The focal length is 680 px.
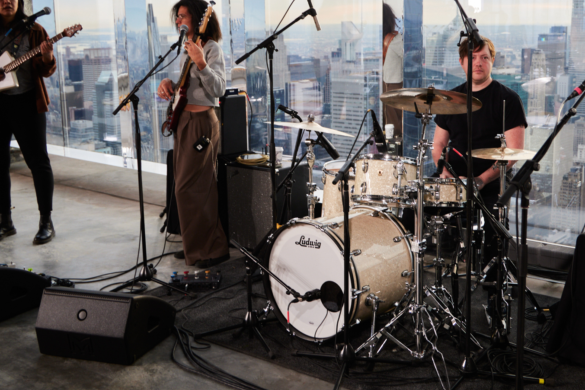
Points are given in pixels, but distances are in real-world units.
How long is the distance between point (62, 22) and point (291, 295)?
514 cm

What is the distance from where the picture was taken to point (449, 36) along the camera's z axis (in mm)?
4579

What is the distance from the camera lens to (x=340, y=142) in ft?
17.3

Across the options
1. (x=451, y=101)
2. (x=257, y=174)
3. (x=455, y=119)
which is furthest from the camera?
(x=257, y=174)

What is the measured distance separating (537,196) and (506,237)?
2.39 m

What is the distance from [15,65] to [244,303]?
7.60 ft

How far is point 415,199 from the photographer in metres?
3.43

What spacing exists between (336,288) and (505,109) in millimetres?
1428

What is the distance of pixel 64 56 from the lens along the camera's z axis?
7474 millimetres

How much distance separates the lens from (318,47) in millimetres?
5312

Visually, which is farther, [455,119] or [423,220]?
[455,119]

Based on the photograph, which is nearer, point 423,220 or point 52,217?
point 423,220

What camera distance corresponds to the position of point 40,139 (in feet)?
16.9

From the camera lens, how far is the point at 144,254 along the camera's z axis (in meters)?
4.39

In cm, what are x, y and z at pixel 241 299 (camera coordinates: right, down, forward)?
(-30, 62, 415)

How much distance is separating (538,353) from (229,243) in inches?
93.9

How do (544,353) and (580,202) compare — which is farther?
(580,202)

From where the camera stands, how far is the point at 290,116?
4.71 meters

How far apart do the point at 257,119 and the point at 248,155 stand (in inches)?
30.7

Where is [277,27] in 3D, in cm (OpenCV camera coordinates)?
(-11, -130, 527)

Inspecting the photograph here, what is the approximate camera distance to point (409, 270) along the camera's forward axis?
3.40 metres

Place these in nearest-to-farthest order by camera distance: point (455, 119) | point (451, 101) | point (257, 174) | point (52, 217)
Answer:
point (451, 101)
point (455, 119)
point (257, 174)
point (52, 217)

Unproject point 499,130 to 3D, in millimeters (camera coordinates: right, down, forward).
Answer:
(1177, -367, 3799)
